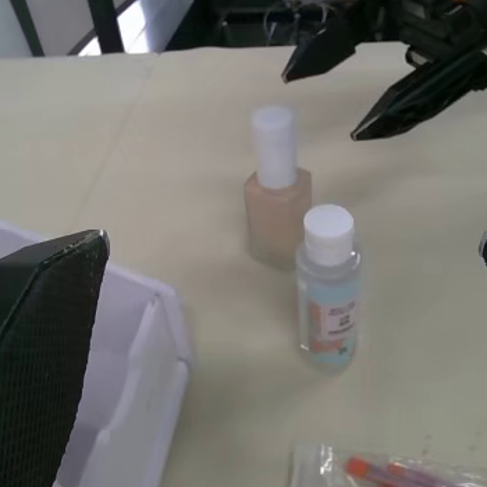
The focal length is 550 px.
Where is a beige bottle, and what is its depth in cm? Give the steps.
Pixel: (278, 187)
Edge pixels: (245, 187), (310, 187)
Span in pixels = 310 - 245 = 65 px
True span: about 4.1 cm
Depth = focal length * true span / span in pixels = 550 * 4.1 / 65 = 34.7 cm
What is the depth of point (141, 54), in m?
0.649
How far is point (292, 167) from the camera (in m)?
0.331
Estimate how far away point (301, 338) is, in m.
0.311
